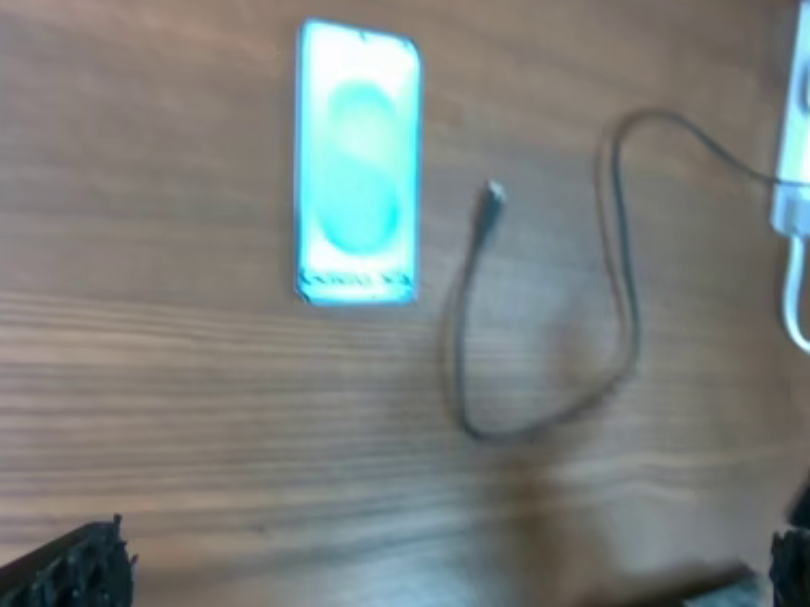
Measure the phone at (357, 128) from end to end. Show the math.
Physical size ≈ 15.1 cm
Opposite edges: (354, 304), (360, 29)
Apparent size = sqrt((360 - 354)^2 + (304 - 29)^2) = 275 px
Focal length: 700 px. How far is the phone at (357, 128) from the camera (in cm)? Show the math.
Depth = focal length * physical size / apparent size = 700 * 15.1 / 275 = 38.4 cm
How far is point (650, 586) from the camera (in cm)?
58.3
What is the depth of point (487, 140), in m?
0.44
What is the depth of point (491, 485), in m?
0.47
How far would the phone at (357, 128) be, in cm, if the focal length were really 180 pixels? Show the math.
Depth = focal length * physical size / apparent size = 180 * 15.1 / 275 = 9.9 cm
